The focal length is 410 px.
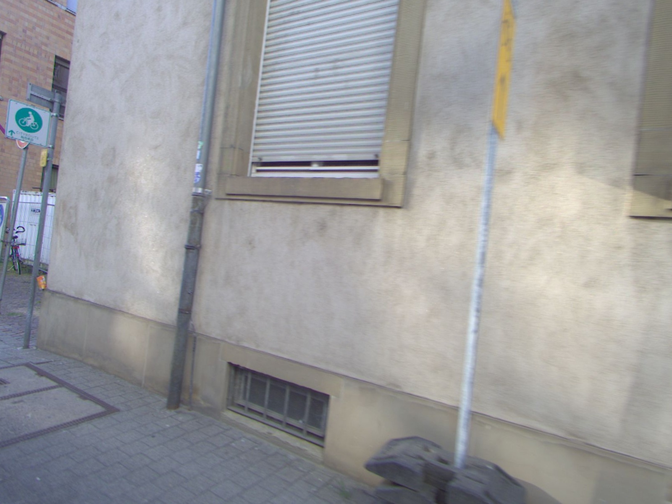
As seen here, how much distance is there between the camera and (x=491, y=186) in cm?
251

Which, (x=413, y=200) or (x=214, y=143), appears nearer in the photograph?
(x=413, y=200)

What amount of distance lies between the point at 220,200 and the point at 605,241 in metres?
2.72

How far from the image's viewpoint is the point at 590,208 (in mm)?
2271

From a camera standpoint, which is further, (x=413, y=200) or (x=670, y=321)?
(x=413, y=200)

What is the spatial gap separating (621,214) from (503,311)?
747mm

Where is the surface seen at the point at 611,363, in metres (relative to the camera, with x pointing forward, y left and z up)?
(2.16, -1.39, -0.55)

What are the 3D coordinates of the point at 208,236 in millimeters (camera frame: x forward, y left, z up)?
(3562, 1110, 128)

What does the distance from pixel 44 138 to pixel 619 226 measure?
5.64 meters

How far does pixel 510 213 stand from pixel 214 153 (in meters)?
2.44

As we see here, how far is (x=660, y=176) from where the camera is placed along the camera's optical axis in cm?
212

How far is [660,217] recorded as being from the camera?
2.11m

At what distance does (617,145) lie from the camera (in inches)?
87.8

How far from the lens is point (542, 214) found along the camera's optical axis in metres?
2.38

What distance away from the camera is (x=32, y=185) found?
14265 mm

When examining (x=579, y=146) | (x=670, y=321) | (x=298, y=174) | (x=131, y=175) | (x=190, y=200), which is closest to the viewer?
(x=670, y=321)

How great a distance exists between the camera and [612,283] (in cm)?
220

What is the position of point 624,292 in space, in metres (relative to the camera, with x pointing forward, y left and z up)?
(2.19, -1.47, -0.20)

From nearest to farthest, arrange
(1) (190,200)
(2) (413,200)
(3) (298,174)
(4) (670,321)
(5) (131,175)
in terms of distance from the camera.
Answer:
1. (4) (670,321)
2. (2) (413,200)
3. (3) (298,174)
4. (1) (190,200)
5. (5) (131,175)

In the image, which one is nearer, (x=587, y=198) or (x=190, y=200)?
(x=587, y=198)

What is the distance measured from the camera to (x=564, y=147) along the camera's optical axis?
92.3 inches

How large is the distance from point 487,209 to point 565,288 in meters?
0.58

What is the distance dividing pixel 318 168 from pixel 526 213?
1.60 meters
